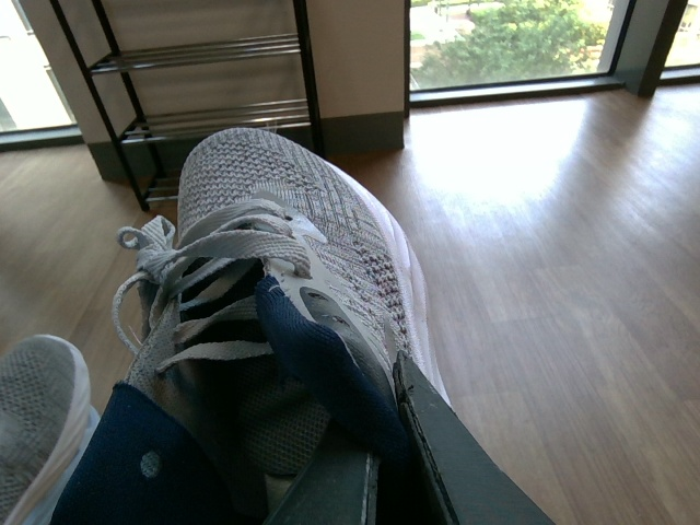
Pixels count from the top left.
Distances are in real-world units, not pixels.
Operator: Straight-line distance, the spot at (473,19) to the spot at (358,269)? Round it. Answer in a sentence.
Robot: The 3D distance between the spot at (473,19) and the spot at (358,269) comes to 162 centimetres.
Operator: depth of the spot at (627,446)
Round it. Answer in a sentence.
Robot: The spot at (627,446) is at a depth of 57 centimetres.
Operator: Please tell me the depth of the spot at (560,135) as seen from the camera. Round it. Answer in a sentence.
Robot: The distance between the camera and the spot at (560,135) comes out to 131 centimetres.
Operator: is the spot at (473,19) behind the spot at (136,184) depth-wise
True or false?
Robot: True.
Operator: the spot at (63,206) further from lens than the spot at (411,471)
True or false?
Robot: True.
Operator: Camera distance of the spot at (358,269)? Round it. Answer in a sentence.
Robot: Along the camera's viewing axis, the spot at (358,269) is 14 centimetres out.
